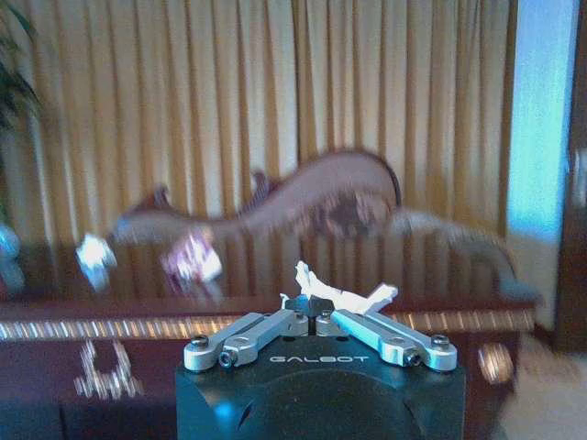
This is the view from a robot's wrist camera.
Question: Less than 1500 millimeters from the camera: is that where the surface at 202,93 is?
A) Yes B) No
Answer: B

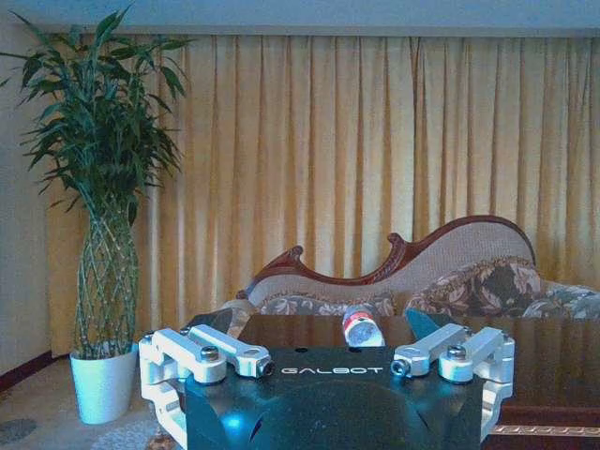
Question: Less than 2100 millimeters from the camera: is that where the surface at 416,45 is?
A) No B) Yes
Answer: A

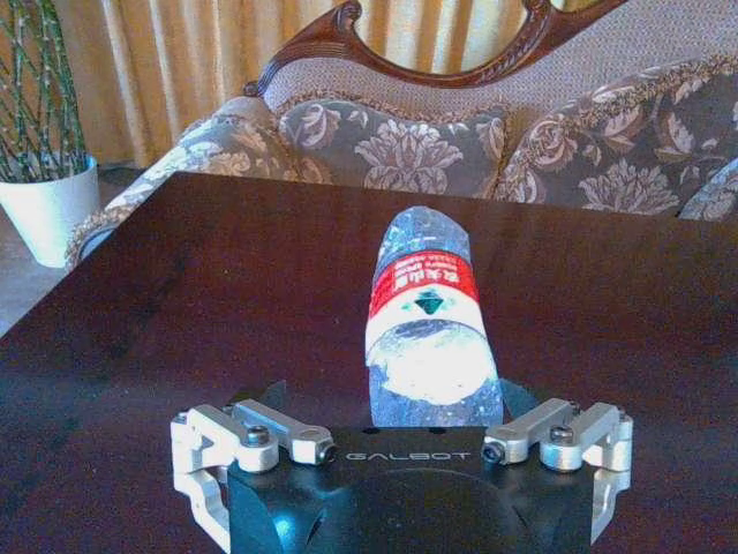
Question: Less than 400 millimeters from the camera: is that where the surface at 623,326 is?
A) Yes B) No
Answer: A

